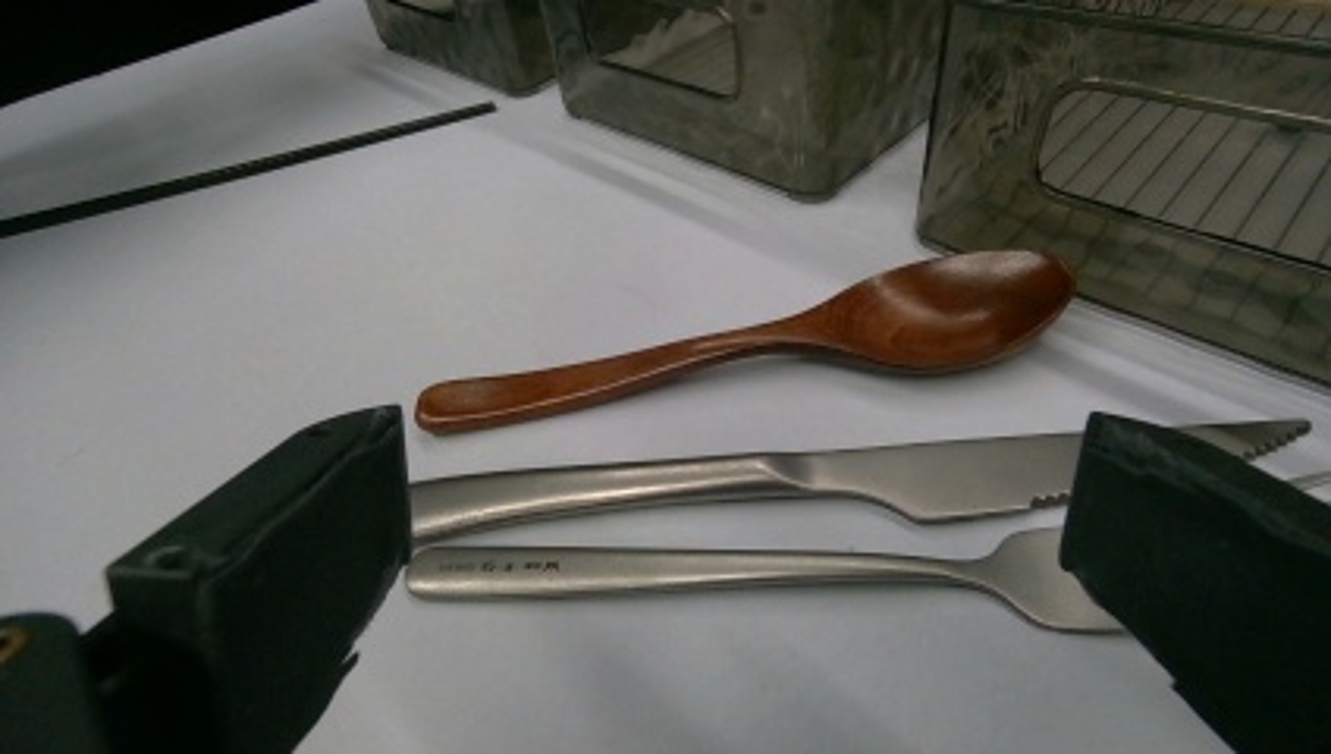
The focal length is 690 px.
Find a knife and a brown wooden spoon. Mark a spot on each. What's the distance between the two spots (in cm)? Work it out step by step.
Knife: at (786, 479), depth ≈ 16.3 cm
Brown wooden spoon: at (707, 356), depth ≈ 18.9 cm
Offset across the image ≈ 3.4 cm
Depth offset = 18.9 - 16.3 = 2.6 cm
Distance = √(offset across the image² + depth offset²) = √(3.4² + 2.6²) = 4.3 cm
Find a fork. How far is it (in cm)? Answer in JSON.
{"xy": [707, 570], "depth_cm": 15.2}
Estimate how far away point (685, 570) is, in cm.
15.3
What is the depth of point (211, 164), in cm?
34.1
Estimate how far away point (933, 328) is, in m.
0.181
